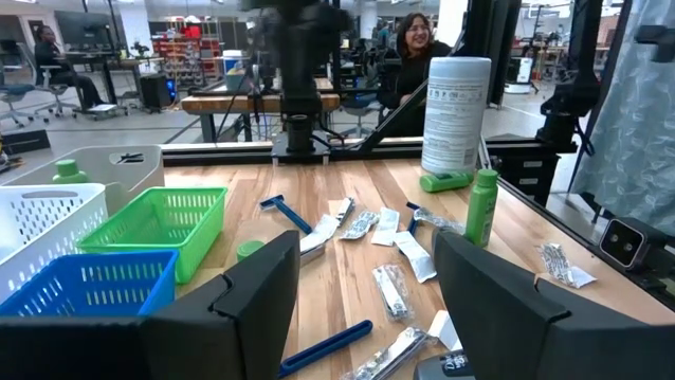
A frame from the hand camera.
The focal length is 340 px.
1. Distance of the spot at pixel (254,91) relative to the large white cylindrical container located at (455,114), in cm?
~128.3cm
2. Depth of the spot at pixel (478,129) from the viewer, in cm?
~66.0cm
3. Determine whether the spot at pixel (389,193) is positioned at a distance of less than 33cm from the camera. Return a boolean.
false
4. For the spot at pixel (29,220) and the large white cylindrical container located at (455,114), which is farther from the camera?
the large white cylindrical container located at (455,114)
